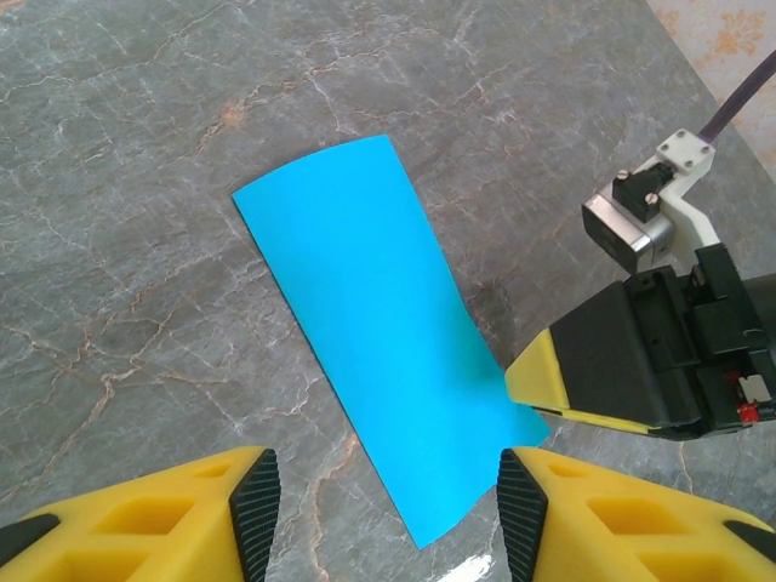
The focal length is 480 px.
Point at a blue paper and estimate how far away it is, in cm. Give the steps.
Location: (341, 229)
Edges: (305, 158), (484, 492)
Size in pixels = sqrt((484 - 305)**2 + (492 - 158)**2) = 379 px
Actual size ~ 20.0 cm
Depth = focal length * actual size / size in pixels = 480 * 20.0 / 379 = 25.3 cm
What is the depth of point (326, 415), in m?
0.218
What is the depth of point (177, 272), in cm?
21.4
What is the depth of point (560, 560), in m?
0.064
